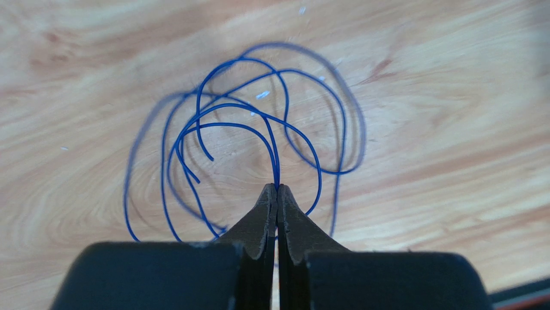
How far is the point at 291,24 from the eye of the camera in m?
0.165

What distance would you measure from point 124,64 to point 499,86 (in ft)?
0.783

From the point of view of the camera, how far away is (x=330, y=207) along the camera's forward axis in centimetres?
20.1

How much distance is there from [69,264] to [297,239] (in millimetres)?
212

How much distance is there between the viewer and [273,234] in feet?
0.278

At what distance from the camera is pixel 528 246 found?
219 mm

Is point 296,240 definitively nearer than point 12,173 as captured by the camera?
Yes

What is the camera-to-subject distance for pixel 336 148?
0.188 metres

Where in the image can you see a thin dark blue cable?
(258, 116)

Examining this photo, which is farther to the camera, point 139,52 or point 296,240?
point 139,52

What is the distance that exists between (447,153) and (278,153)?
0.388 ft

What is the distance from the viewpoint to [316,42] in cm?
16.9

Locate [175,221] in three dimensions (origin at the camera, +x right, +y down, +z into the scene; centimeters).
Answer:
(-7.4, 4.6, 19.9)

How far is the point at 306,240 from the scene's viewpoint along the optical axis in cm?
7.8

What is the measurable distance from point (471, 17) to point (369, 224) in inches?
5.87

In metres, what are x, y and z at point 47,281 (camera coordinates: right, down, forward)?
(-0.174, 0.094, 0.208)

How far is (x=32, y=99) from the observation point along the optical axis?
170 millimetres
